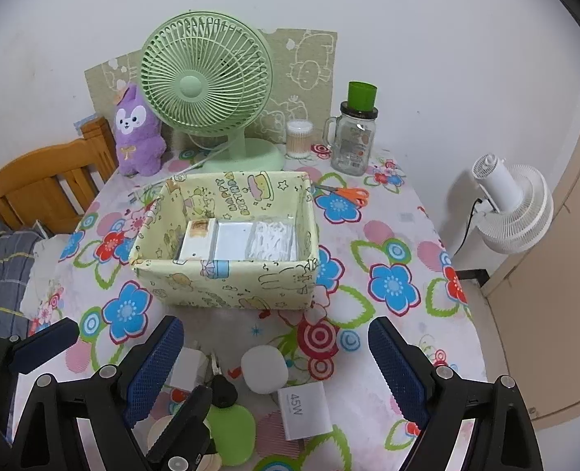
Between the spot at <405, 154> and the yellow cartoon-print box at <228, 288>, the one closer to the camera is the yellow cartoon-print box at <228, 288>.
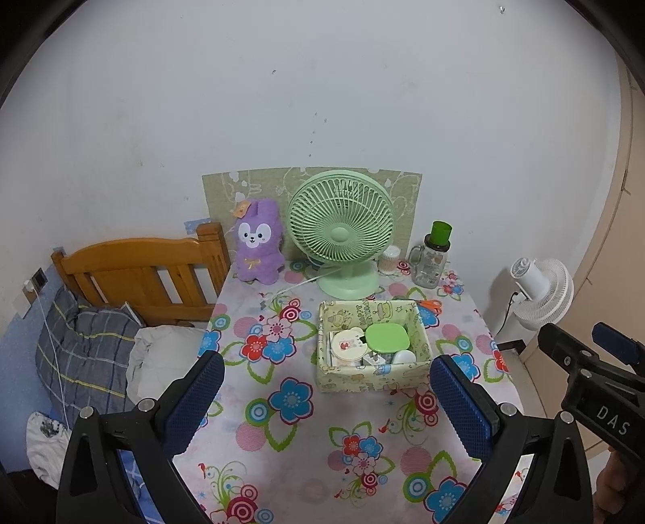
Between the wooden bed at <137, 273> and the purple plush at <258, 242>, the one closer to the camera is the purple plush.
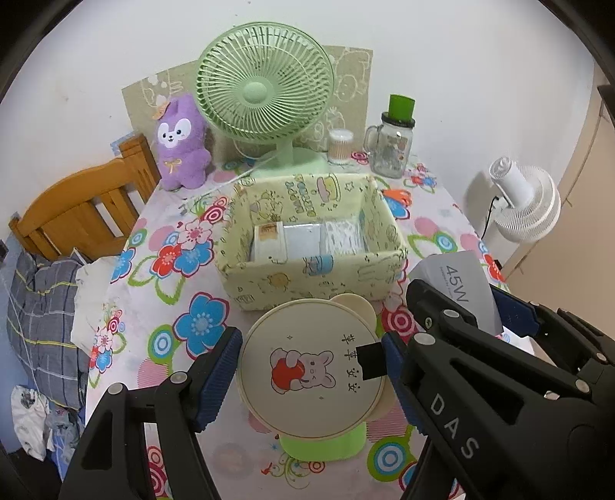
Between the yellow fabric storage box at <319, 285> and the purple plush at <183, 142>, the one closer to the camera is the yellow fabric storage box.
